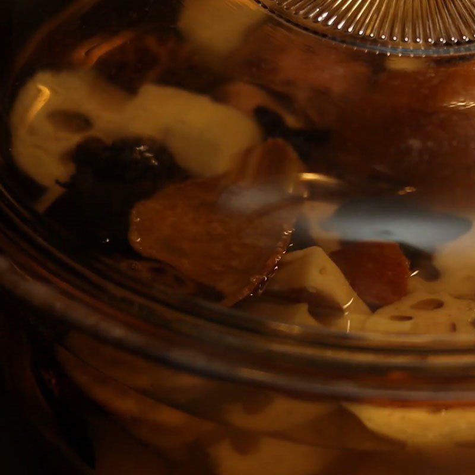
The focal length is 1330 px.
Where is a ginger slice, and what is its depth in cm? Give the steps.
Pixel: (219, 228)
Opposite edges: (132, 246), (297, 211)
Apparent size = sqrt((297 - 132)**2 + (246 - 211)**2) = 169 px
Real size ~ 4.6 cm
Distance from the camera = focal length * real size / apparent size = 1330 * 4.6 / 169 = 36.2 cm
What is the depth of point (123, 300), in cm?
34.6
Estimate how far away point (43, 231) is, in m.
0.36
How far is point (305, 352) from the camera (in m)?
0.34
